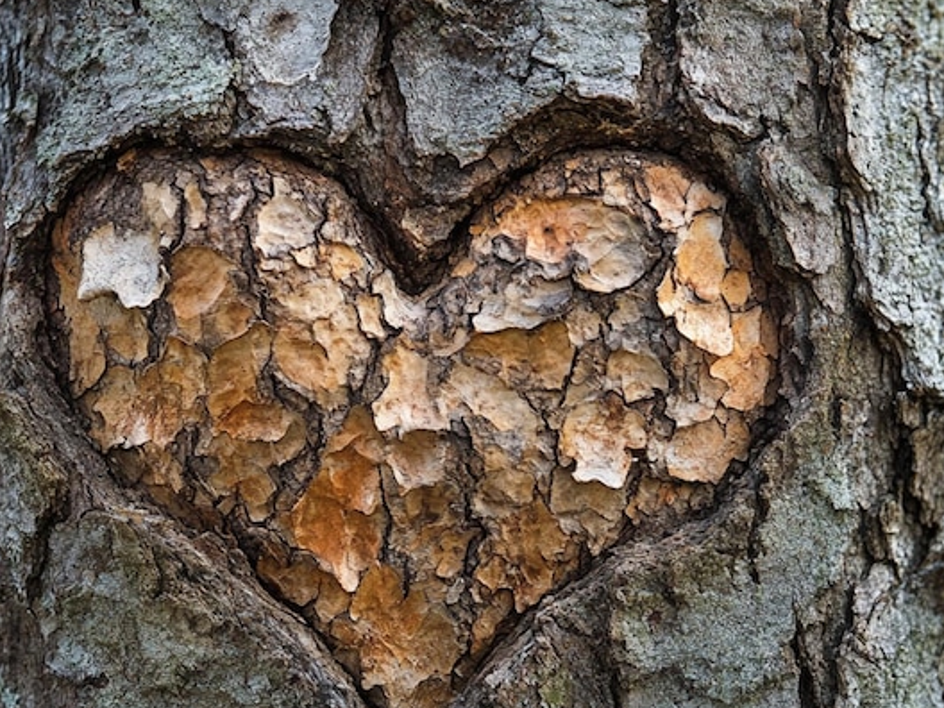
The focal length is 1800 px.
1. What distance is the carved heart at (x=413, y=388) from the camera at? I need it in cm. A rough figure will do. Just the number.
47
